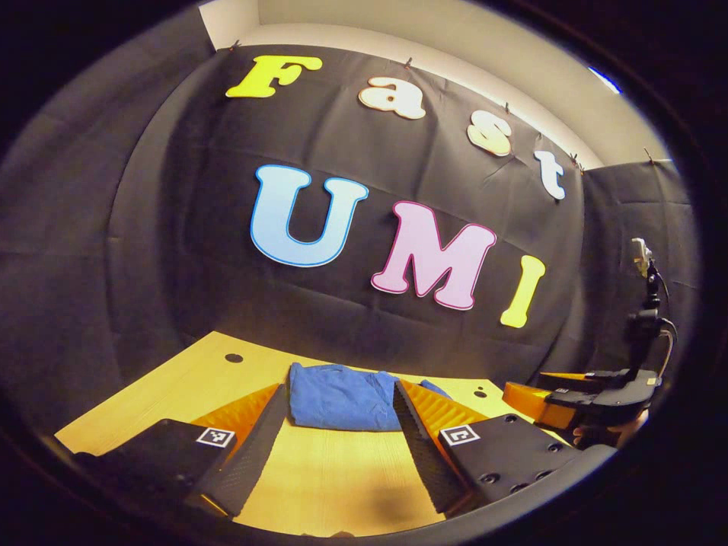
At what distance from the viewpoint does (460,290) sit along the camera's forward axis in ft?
2.051

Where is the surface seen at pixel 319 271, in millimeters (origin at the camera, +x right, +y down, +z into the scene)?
(-106, -4, 572)

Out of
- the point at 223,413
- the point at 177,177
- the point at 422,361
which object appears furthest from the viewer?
the point at 422,361

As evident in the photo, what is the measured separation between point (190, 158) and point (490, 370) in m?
1.184

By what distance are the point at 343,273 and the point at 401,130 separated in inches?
17.17

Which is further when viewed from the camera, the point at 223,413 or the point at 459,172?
the point at 459,172

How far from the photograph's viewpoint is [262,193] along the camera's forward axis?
0.508 m

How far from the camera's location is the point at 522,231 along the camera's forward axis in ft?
1.962

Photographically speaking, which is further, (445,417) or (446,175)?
(446,175)

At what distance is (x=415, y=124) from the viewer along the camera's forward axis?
507mm

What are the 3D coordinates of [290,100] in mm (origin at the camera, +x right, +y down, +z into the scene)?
(-170, -509, 457)

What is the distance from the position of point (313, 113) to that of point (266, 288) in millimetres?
520

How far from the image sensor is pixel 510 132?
21.01 inches

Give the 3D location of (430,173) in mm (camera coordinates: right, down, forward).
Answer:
(170, -278, 541)

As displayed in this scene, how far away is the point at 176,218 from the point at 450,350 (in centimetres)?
89.1

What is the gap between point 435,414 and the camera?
0.083 metres

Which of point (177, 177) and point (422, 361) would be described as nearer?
point (177, 177)

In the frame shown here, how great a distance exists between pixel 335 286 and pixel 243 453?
0.539m

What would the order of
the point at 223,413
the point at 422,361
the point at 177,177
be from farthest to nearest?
the point at 422,361 → the point at 177,177 → the point at 223,413

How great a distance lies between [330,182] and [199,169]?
1.181 feet

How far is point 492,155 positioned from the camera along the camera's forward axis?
0.539 meters

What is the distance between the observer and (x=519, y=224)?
1.943 ft

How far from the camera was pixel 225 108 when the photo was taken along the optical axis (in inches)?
17.21
